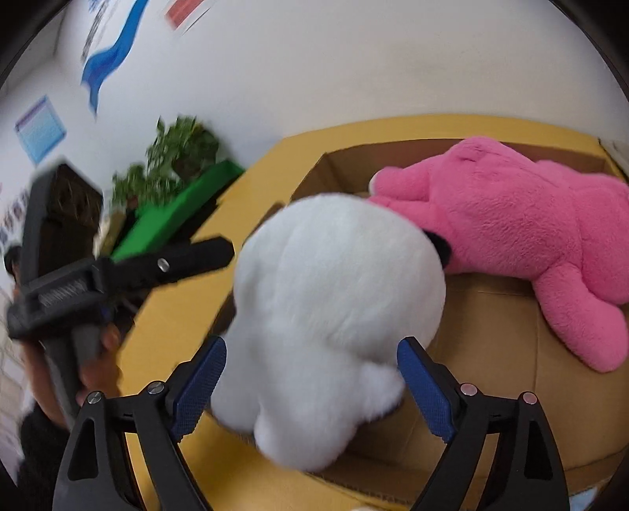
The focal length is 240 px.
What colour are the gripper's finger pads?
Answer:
Dark blue
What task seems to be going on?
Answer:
A gripper seems to be picking up or placing a plush toy at a cardboard box.
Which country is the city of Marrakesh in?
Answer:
Marrakesh is in Morocco.
In terms of distance from the camera, by what margin does the point at 178,357 exceed the point at 201,390? Roughly is fine.
Answer:
Around 0.22 m deeper.
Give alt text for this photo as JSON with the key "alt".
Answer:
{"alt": "A black gripper around a white plush toy, with a pink plush in a cardboard box on a yellow table"}
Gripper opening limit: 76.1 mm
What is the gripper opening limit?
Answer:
76.1 mm
